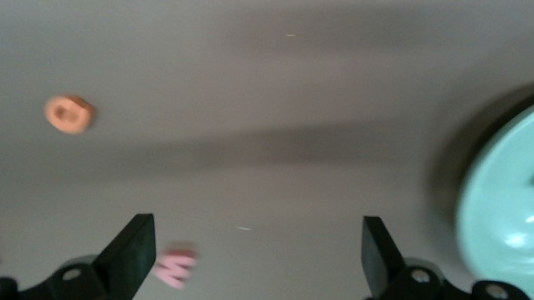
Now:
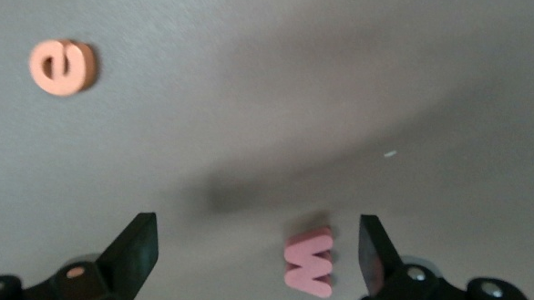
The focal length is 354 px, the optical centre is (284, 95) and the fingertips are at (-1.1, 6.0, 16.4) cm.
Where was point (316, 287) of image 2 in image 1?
[174, 282]
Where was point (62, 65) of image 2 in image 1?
[71, 114]
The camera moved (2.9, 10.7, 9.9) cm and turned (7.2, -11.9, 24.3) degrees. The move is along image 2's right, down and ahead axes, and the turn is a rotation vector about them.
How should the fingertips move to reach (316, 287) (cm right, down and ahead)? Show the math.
Match in image 1: (174, 282)
Lens distortion: small
Without the rotation = (174, 282) rotated by (-7.2, 11.9, -24.3) degrees = (343, 354)
Disparity in y = 354 - 287 = 67 px
Pixels from centre = 354 - 95 = 259 px
Depth = (focal length · move down - pixels from centre · move ahead) / disparity = (354 · 10.7 - 259 · 9.9) / 67 = (3787.8 - 2564.1) / 67 = 1223.7 / 67 = 18.3 cm
Right of the camera = (x - centre x) · depth / focal length = (316 - 284) · 18.3 / 354 = 1.7 cm
Down from the camera = (y - centre y) · depth / focal length = (287 - 95) · 18.3 / 354 = 9.9 cm
Offset = (right, down, depth) - fingertips = (1.7, 9.9, 18.3) - (-1.1, 6.0, 16.4) = (2.8, 3.9, 1.9) cm
Is that point where the fingertips would close? no
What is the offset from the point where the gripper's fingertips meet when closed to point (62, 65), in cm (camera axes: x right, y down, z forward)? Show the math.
Match in image 1: (71, 114)
Lens distortion: small
Without the rotation = (71, 114) rotated by (-7.2, 11.9, -24.3) degrees = (188, 221)
Disparity in y = 221 - 65 = 156 px
Pixels from centre = 221 - 95 = 126 px
Depth = (focal length · move down - pixels from centre · move ahead) / disparity = (354 · 10.7 - 126 · 9.9) / 156 = (3787.8 - 1247.4) / 156 = 2540.4 / 156 = 16.3 cm
Right of the camera ≈ -10.4 cm
Down from the camera ≈ -1.4 cm
Offset = (right, down, depth) - fingertips = (-10.4, -1.4, 16.3) - (-1.1, 6.0, 16.4) = (-9.3, -7.4, -0.1) cm
Is that point where the fingertips would close? no
